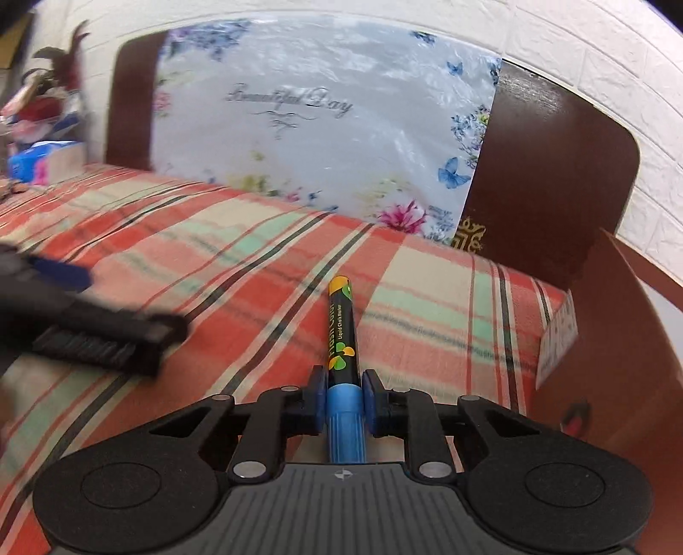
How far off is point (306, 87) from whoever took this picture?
~29.6 cm.
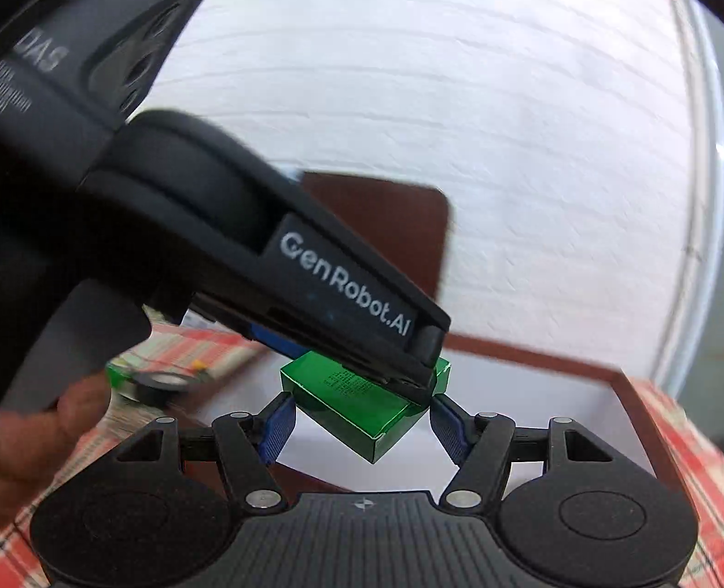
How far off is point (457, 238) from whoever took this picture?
~42.9 cm.
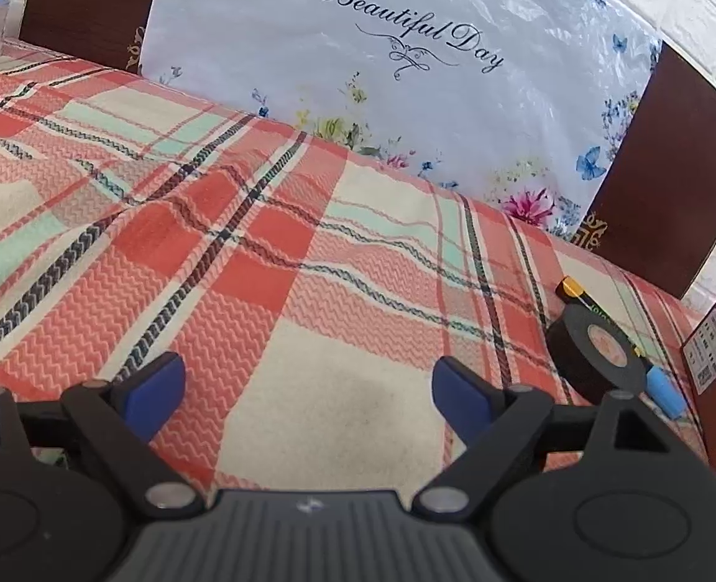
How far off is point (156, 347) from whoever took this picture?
~14.3 cm.
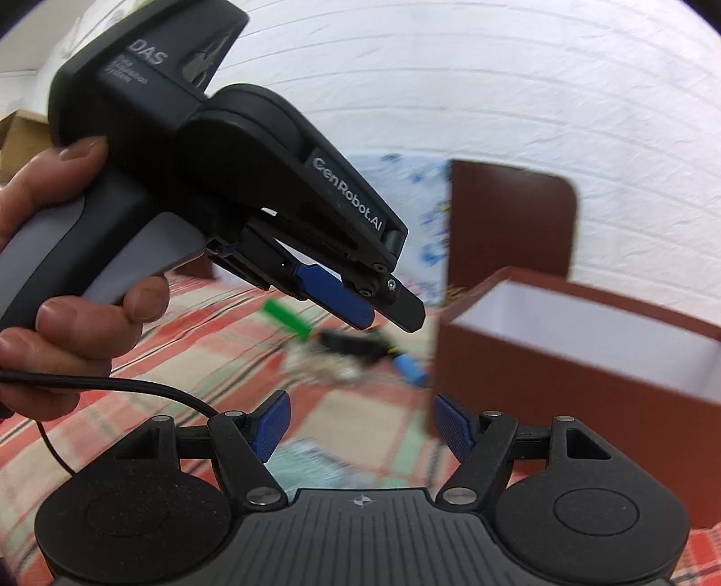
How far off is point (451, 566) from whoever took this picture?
~3.8 cm.
